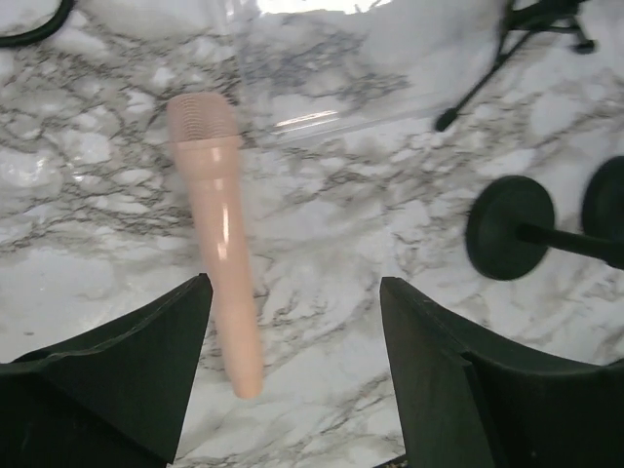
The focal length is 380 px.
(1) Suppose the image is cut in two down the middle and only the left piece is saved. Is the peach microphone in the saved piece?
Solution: Yes.
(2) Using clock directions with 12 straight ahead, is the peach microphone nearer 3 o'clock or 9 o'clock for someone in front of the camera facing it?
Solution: 3 o'clock.
